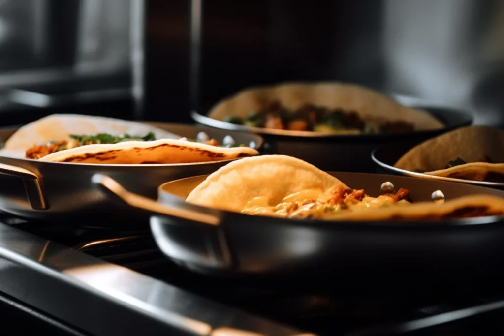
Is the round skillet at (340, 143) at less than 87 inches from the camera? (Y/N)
Y

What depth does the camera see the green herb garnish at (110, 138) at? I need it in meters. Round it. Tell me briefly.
The distance between the lens and the green herb garnish at (110, 138) is 0.96 meters.

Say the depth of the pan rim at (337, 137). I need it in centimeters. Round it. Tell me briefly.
Relative to the camera, the pan rim at (337, 137) sits at a depth of 101 centimeters.

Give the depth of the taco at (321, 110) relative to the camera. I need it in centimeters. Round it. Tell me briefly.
The camera is separated from the taco at (321, 110) by 121 centimeters.

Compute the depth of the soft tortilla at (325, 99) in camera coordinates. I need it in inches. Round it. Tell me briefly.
Seen from the camera, the soft tortilla at (325, 99) lies at a depth of 50 inches.

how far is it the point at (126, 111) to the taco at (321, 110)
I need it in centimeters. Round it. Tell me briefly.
The taco at (321, 110) lies at a distance from the point at (126, 111) of about 31 centimeters.

